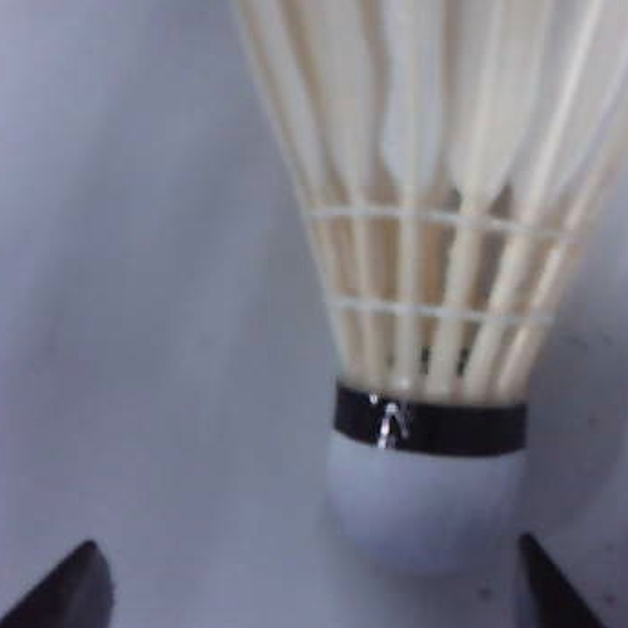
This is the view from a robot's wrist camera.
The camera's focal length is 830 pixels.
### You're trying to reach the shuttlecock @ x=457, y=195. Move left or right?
Right

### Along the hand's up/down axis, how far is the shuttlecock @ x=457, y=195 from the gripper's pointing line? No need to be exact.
3 centimetres up

